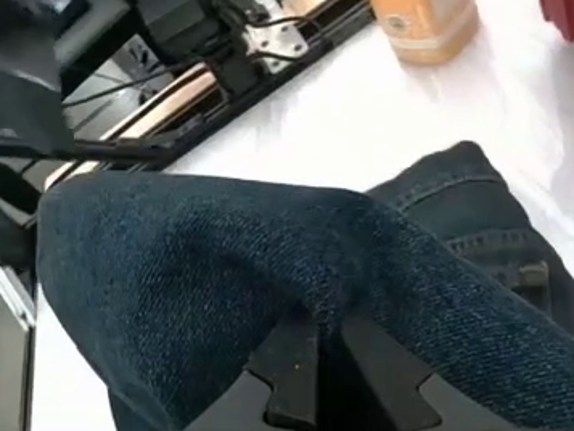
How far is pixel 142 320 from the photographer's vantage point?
0.121 m

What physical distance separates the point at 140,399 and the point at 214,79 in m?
0.607

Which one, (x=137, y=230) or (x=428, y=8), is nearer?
(x=137, y=230)

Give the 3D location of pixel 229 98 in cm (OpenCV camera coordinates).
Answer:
(-7.2, -14.4, 64.4)

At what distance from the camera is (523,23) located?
497 millimetres

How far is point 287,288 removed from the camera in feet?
0.347

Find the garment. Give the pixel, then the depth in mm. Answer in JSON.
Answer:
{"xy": [309, 296], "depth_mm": 102}

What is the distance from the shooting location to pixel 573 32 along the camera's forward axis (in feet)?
1.398

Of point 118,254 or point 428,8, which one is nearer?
point 118,254

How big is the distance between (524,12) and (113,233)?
499 mm

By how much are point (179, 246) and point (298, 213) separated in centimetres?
2.9

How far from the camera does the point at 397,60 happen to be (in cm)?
55.6

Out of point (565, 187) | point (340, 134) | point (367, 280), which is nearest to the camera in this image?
point (367, 280)

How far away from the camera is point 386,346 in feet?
0.267

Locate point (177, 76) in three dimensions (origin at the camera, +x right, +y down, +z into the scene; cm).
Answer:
(-16.5, -20.9, 78.1)

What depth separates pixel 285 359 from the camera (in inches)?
2.98

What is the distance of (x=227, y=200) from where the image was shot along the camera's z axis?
123 millimetres

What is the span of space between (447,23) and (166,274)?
17.81 inches
